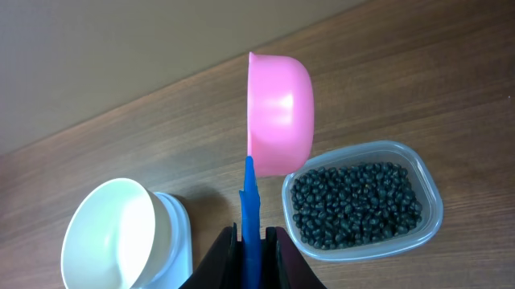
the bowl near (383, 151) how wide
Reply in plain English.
Best guess: 15.9 centimeters.
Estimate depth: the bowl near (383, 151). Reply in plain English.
Roughly 30.1 centimeters.
